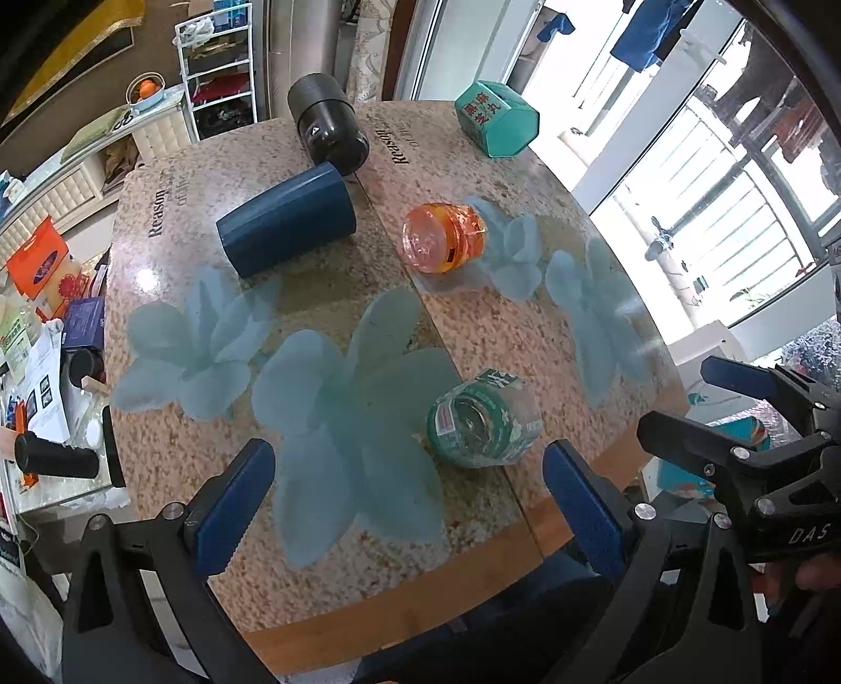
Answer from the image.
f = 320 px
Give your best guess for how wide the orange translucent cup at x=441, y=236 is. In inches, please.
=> Around 3.1 in, I'd say.
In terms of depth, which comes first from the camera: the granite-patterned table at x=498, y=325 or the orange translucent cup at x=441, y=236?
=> That would be the orange translucent cup.
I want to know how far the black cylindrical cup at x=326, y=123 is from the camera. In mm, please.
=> The camera is 279 mm from the black cylindrical cup at x=326, y=123.
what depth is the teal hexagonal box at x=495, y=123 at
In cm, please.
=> The depth is 34.4 cm.
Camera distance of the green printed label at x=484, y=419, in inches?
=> 7.6 in, roughly.
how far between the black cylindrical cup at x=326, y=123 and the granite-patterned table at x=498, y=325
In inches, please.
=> approx 11.2 in
